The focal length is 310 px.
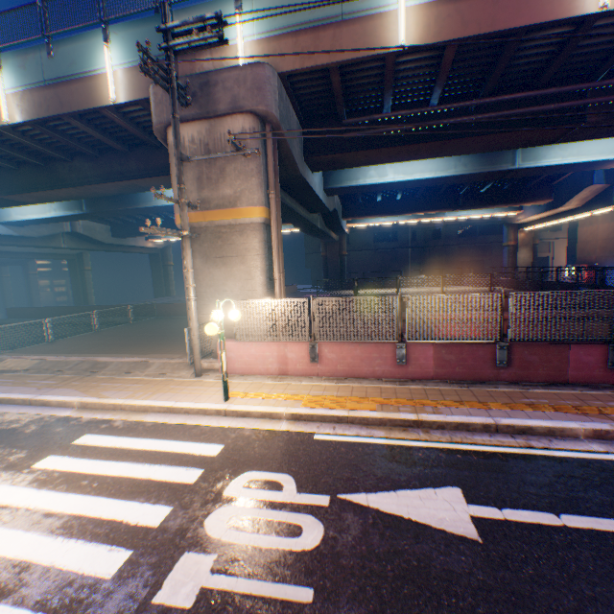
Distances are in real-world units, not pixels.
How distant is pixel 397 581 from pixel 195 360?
7.32 meters

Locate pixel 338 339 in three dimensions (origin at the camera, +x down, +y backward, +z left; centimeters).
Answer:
(85, -816, -83)

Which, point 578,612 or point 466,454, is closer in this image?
point 578,612

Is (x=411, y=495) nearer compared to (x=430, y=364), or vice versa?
(x=411, y=495)

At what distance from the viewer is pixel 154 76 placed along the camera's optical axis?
769cm

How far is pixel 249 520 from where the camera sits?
13.2ft

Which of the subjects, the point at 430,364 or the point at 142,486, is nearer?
the point at 142,486

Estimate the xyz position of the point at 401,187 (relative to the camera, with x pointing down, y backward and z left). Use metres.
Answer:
(-7.47, -19.19, -5.91)

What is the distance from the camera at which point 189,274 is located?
870 cm

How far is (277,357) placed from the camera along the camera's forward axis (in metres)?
8.77

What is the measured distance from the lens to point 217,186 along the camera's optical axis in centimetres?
1001

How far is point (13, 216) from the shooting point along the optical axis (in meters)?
23.8

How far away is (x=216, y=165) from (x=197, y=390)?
277 inches

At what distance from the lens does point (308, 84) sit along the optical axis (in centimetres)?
1092

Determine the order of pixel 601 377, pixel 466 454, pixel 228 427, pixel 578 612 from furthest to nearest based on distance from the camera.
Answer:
pixel 601 377
pixel 228 427
pixel 466 454
pixel 578 612

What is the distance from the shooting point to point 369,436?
5898 millimetres

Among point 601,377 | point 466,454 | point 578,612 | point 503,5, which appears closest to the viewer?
point 578,612

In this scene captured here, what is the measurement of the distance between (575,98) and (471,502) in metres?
14.5

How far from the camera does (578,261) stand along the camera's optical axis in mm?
32688

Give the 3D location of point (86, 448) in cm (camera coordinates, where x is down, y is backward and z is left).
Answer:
(274, -595, 426)

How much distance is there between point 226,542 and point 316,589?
1.22 meters

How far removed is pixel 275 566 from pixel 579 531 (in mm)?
3599

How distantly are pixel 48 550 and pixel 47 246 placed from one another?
34.8 metres
